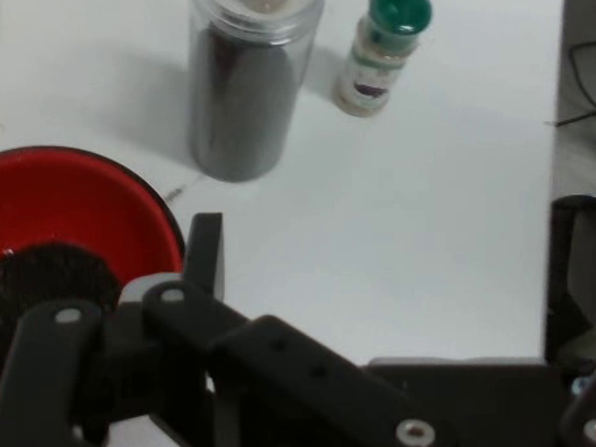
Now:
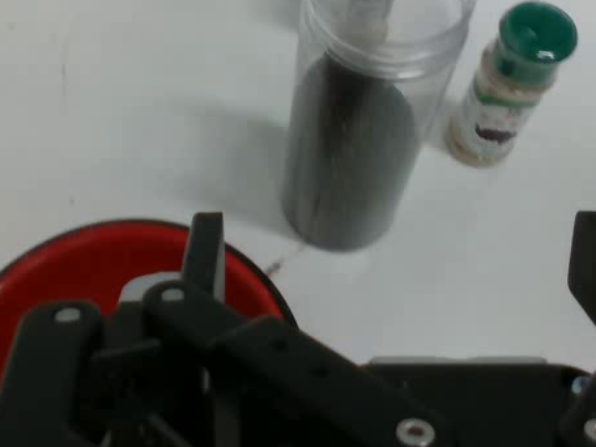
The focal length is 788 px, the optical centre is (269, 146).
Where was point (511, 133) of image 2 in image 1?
[383, 90]
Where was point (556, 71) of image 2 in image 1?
[415, 40]
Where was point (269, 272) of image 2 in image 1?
[171, 198]
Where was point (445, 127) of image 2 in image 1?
[333, 80]
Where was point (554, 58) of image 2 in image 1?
[412, 31]
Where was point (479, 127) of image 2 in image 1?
[356, 83]
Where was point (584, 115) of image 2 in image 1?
[452, 77]
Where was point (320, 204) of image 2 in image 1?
[215, 142]
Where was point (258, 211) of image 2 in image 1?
[166, 144]
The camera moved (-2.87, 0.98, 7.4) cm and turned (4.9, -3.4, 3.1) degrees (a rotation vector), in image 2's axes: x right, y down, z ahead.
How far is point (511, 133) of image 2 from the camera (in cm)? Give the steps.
In image 1: (383, 90)
Lens distortion: small
With the camera's turn undone = (383, 90) rotated by (-4.9, 3.4, -3.1) degrees = (429, 150)
Parallax in x = 429 - 511 = -82 px
Pixels from centre = 429 - 269 = 160 px
Depth = (focal length * move right - pixels from centre * move ahead) / parallax = (788 * (-2.87) - 160 * 7.4) / (-82) = (-2261.56 - 1184) / (-82) = -3445.56 / (-82) = 42.0 cm
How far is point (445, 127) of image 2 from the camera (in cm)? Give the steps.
In image 1: (333, 80)
Lens distortion: small
With the camera's turn undone = (333, 80) rotated by (-4.9, 3.4, -3.1) degrees = (378, 143)
Parallax in x = 378 - 445 = -67 px
Pixels from centre = 378 - 269 = 109 px
Depth = (focal length * move right - pixels from centre * move ahead) / parallax = (788 * (-2.87) - 109 * 7.4) / (-67) = (-2261.56 - 806.6) / (-67) = -3068.16 / (-67) = 45.8 cm
